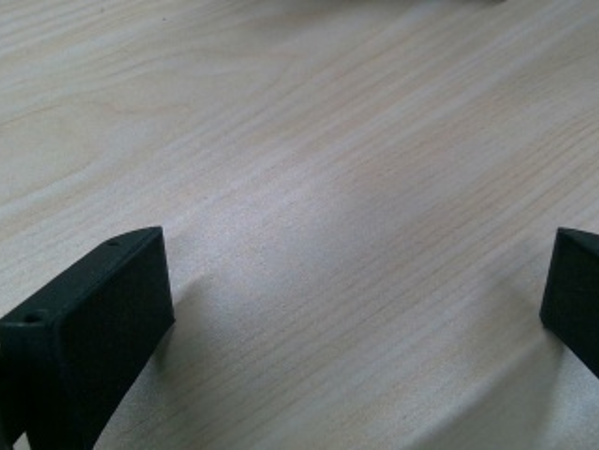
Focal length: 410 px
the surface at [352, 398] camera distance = 5 inches
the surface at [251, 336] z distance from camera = 5 inches
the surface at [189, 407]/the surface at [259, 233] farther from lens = the surface at [259, 233]
